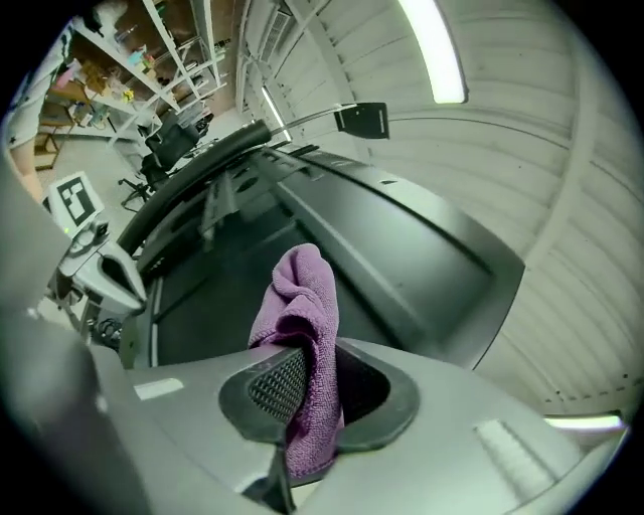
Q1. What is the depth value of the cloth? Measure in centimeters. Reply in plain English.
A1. The cloth sits about 7.3cm away.

